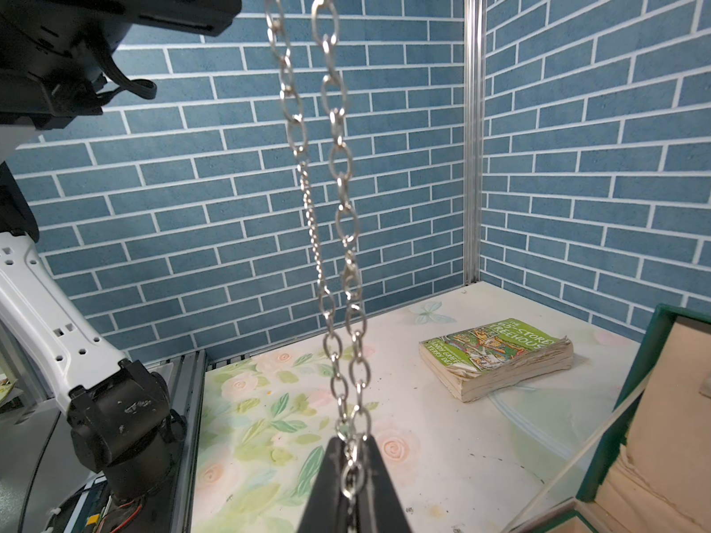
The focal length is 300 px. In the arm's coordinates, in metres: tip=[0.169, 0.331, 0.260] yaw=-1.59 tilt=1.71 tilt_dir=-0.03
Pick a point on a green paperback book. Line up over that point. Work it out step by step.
Green paperback book: at (480, 359)
Where the gripper would land: (346, 447)
Gap right in the picture ≈ 0.186 m
Gap up in the picture ≈ 0.335 m
Picture right, in the arm's axes = (cos(yaw), sin(yaw)) = (cos(-1.59), sin(-1.59)) = (-0.019, -1.000)
Picture up, in the arm's axes = (-sin(yaw), cos(yaw)) = (1.000, -0.019)
Move = gap right × picture right + gap up × picture up = 0.186 × (-0.019, -1.000) + 0.335 × (1.000, -0.019) = (0.331, -0.192) m
Target = tip + move = (0.169, 0.331) + (0.331, -0.192) = (0.500, 0.139) m
Distance to move = √(0.331² + (-0.192)²) = 0.383 m
Already lined up (within 0.02 m)? 0.383 ≥ 0.02, so no
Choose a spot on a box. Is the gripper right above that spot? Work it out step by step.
Box: at (676, 471)
Where the gripper would land: (346, 447)
Gap right in the picture ≈ 0.222 m
Gap up in the picture ≈ 0.090 m (measured in the arm's xy plane; from this camera angle, the point appears below the landing spot)
Picture right, in the arm's axes = (cos(yaw), sin(yaw)) = (cos(-1.59), sin(-1.59)) = (-0.019, -1.000)
Picture up, in the arm's axes = (-sin(yaw), cos(yaw)) = (1.000, -0.019)
Move = gap right × picture right + gap up × picture up = 0.222 × (-0.019, -1.000) + 0.090 × (1.000, -0.019) = (0.086, -0.224) m
Target = tip + move = (0.169, 0.331) + (0.086, -0.224) = (0.255, 0.107) m
Distance to move = √(0.086² + (-0.224)²) = 0.240 m
Lined up (within 0.02 m)? 0.240 ≥ 0.02, so no
